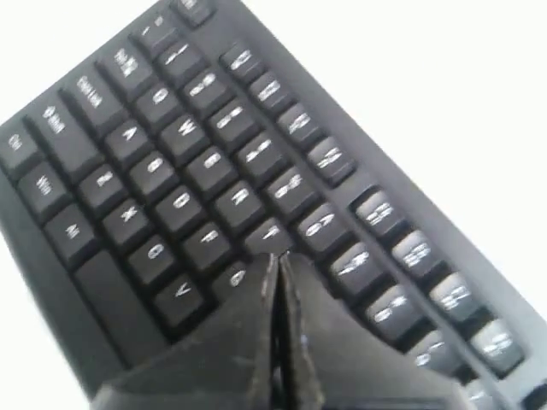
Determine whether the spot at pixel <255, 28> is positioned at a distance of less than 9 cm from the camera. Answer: no
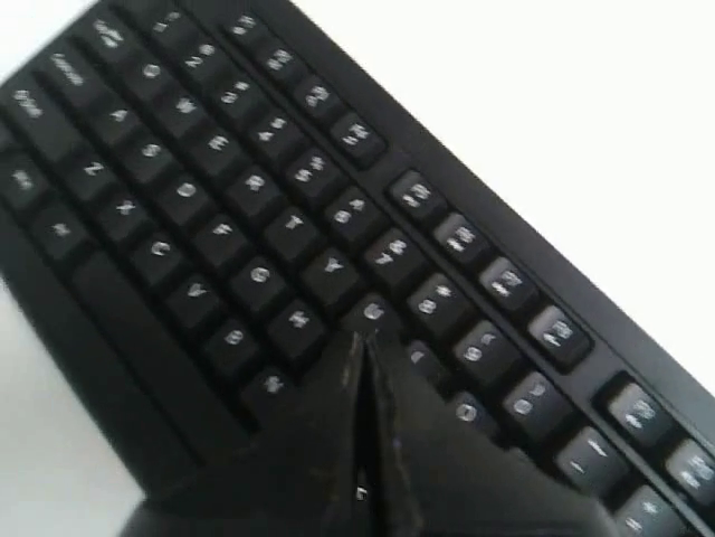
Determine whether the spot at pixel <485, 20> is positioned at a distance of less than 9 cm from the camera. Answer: no
